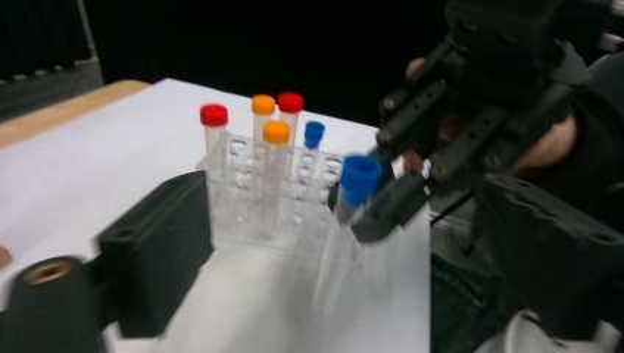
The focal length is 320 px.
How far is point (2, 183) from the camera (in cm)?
32.9
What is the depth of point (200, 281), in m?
0.26
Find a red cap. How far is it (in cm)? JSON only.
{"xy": [214, 113], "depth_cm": 24.0}
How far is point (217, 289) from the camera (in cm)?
26.0
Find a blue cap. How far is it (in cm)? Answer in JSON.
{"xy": [361, 175], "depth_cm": 13.2}
